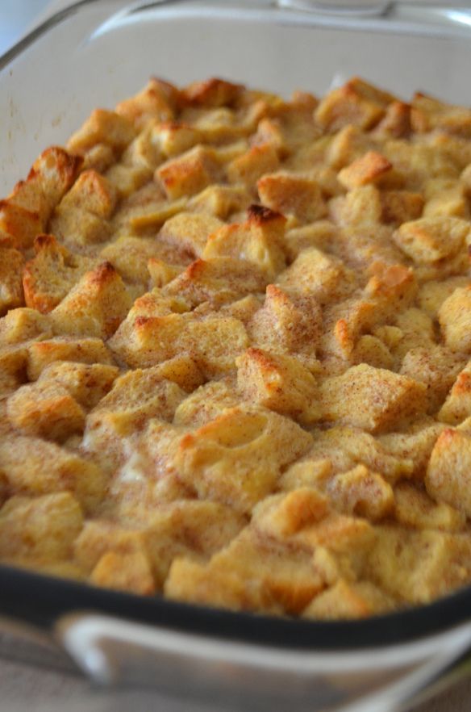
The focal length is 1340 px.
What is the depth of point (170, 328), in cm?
45.9
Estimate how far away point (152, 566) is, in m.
0.368
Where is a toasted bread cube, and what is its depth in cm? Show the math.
Location: (248, 576)
Endpoints: (166, 580), (321, 576)
Size in the image = √((321 − 166)² + (580 − 576)²) = 155 px
Physical size ≈ 4.2 cm
Distance = focal length × physical size ÷ size in the image = 1340 × 4.2 ÷ 155 = 36.3 cm
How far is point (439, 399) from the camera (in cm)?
44.6
